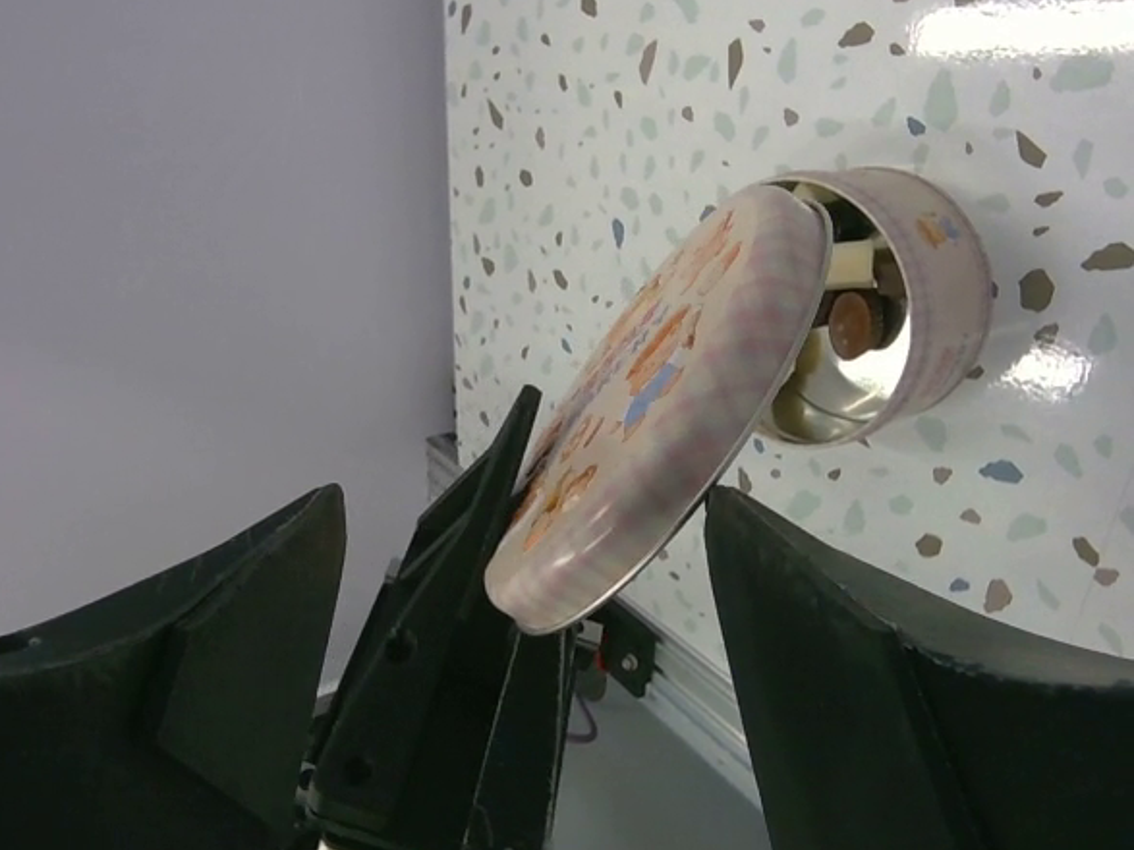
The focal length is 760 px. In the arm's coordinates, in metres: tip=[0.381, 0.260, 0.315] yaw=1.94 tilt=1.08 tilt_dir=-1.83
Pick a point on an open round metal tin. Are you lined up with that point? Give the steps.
Open round metal tin: at (912, 292)
Where the gripper would land, going straight down: (596, 478)
Error right in the image ≈ -0.062 m (measured parallel to the ground, though from here the point appears right of the landing spot)
Error up in the image ≈ 0.009 m
Image right, in the arm's axes = (cos(yaw), sin(yaw)) = (cos(1.94), sin(1.94)) = (-0.361, 0.933)
Image up, in the arm's axes = (-sin(yaw), cos(yaw)) = (-0.933, -0.361)
Move = error right × image right + error up × image up = -0.062 × (-0.361, 0.933) + 0.009 × (-0.933, -0.361) = (0.014, -0.061) m
Goal = tip + move = (0.381, 0.260) + (0.014, -0.061) = (0.395, 0.199) m
Distance to move = √(0.014² + (-0.061)²) = 0.063 m
Lined up (within 0.02 m)? 0.063 ≥ 0.02, so no
